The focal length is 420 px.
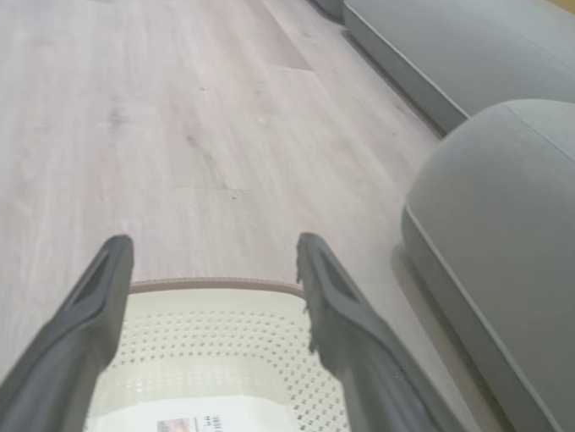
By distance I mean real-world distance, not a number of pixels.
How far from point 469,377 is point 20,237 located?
2.426ft

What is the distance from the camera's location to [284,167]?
0.952 metres

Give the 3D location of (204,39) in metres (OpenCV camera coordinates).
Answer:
(-0.281, -0.597, 1.337)

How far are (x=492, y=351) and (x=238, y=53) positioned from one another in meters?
1.115

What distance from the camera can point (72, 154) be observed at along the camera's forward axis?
753 mm

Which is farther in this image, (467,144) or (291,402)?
(467,144)

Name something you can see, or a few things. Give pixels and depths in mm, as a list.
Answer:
- basket (213, 362): 541 mm

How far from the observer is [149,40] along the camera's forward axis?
3.982 ft

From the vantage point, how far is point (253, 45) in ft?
4.685

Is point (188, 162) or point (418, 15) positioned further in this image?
point (418, 15)

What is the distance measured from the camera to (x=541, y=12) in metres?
1.232

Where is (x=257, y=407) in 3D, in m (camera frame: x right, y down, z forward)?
(-0.040, 0.242, 0.534)

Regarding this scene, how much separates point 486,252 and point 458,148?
0.166 m

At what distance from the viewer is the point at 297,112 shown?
45.98 inches

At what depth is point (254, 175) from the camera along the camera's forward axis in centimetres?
89.7

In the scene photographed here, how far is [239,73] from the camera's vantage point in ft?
4.062

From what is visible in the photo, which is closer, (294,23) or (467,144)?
(467,144)

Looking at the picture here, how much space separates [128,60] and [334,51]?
85.1 centimetres
